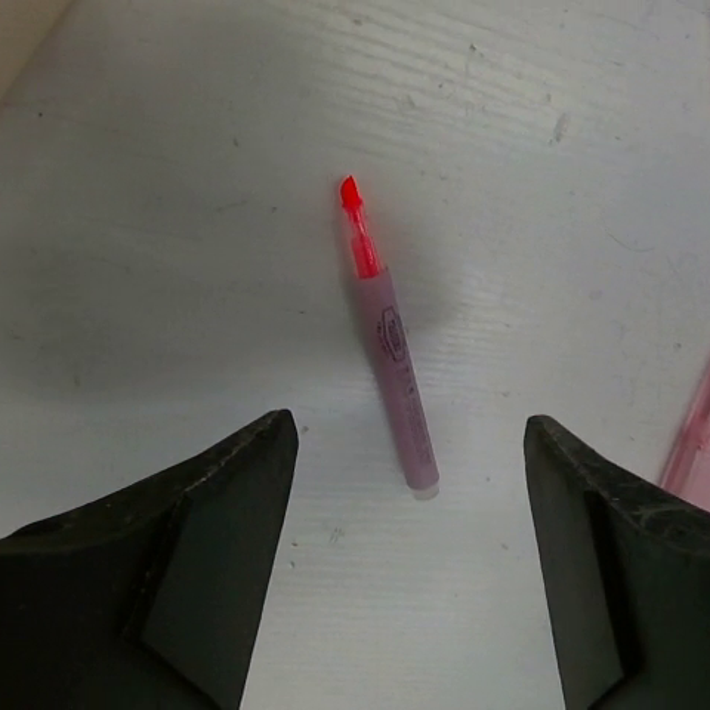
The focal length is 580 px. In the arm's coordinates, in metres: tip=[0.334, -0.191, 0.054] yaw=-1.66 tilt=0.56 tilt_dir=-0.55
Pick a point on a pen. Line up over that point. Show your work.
Pen: pixel (377, 311)
Where the gripper would land: (383, 375)
Offset right in the picture ≈ -0.001 m
Offset up in the picture ≈ 0.021 m
Picture right, in the arm's axes = (cos(yaw), sin(yaw)) = (cos(-1.66), sin(-1.66)) = (-0.089, -0.996)
Picture up, in the arm's axes = (-sin(yaw), cos(yaw)) = (0.996, -0.089)
Move = offset right × picture right + offset up × picture up = -0.001 × (-0.089, -0.996) + 0.021 × (0.996, -0.089) = (0.021, -0.001) m
Goal = tip + move = (0.334, -0.191) + (0.021, -0.001) = (0.355, -0.192) m
Distance to move = √(0.021² + (-0.001)²) = 0.021 m
Lined up before moving (within 0.02 m)? 0.021 ≥ 0.02, so no
